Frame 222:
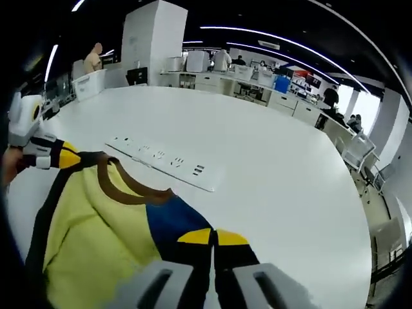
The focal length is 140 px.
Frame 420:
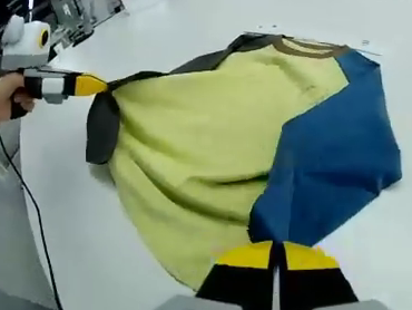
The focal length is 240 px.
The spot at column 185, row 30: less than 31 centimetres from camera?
no

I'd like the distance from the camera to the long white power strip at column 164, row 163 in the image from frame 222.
24.0 centimetres.

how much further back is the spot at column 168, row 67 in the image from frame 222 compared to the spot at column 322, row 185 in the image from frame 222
About 176.7 centimetres.

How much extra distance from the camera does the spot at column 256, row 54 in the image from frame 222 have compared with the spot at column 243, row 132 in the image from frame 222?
By about 411.7 centimetres.

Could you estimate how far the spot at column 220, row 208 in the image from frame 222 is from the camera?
The camera is 17.8 centimetres from the spot at column 220, row 208 in the image from frame 222.

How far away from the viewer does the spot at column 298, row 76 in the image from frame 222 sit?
I'd say 383.4 centimetres.

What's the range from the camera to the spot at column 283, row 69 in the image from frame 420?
31.7 centimetres or so.

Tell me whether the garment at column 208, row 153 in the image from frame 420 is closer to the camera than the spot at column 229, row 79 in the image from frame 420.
yes

